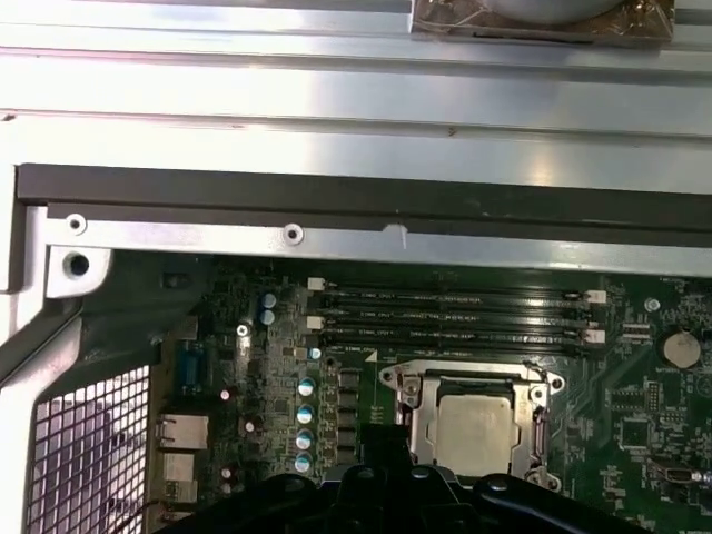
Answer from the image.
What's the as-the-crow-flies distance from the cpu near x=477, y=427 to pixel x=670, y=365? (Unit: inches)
I get 5in.

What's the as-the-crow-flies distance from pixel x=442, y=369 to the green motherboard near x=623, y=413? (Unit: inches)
I get 4in.

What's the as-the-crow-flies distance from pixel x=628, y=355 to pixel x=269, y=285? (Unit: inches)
I get 8in.

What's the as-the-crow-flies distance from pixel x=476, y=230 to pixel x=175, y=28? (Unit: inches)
I get 11in.

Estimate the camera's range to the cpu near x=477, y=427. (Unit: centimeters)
24cm from the camera.

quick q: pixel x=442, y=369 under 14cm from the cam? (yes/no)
No.

